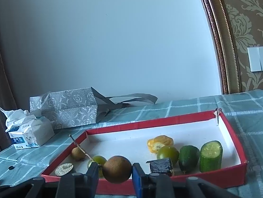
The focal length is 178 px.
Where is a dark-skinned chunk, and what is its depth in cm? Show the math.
Pixel: (161, 167)
Opposite edges: (149, 169), (172, 166)
Span in pixels = √((172 − 149)² + (169 − 166)²) = 23 px
Actual span ≈ 3.0 cm
Distance from the camera = focal length × actual span / span in pixels = 178 × 3.0 / 23 = 23.2 cm
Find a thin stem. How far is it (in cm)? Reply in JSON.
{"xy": [81, 148], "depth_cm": 37.5}
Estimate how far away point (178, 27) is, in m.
0.60
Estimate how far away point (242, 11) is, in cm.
41.0
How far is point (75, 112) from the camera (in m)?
0.57
